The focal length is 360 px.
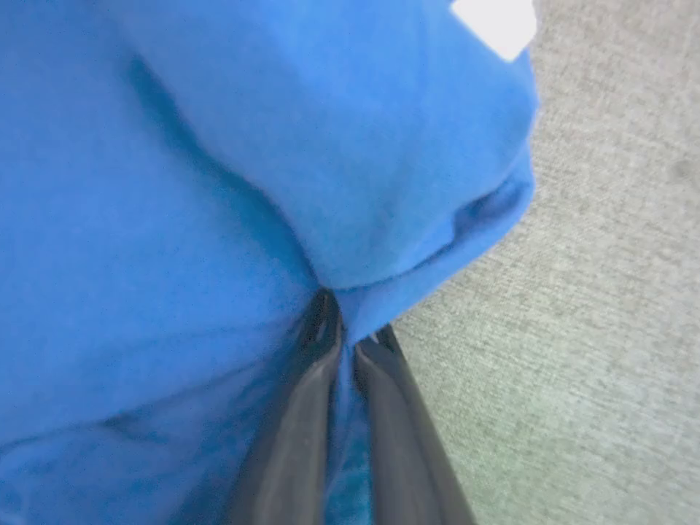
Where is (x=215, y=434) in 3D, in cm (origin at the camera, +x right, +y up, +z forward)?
(-3.3, -4.2, 8.7)

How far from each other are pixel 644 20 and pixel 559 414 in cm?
10.9

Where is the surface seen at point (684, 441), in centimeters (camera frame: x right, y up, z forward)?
(8.7, -4.7, 9.5)

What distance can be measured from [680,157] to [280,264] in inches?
4.25

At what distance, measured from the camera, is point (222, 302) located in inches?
3.40

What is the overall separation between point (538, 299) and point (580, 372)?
0.022 m

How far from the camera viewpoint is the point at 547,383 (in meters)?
0.096

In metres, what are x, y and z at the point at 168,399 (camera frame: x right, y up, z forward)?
(-0.044, -0.034, 0.086)

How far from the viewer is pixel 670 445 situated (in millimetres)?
95

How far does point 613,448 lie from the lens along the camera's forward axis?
95 millimetres

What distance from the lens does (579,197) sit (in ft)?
0.315

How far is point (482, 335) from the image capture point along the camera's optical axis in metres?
0.097

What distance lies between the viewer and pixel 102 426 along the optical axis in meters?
0.084

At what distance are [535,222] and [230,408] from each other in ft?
0.299

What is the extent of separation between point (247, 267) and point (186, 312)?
0.018 m

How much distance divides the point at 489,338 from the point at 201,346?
0.241 feet

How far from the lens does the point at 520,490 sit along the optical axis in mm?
96

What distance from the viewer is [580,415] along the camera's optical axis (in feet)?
0.313
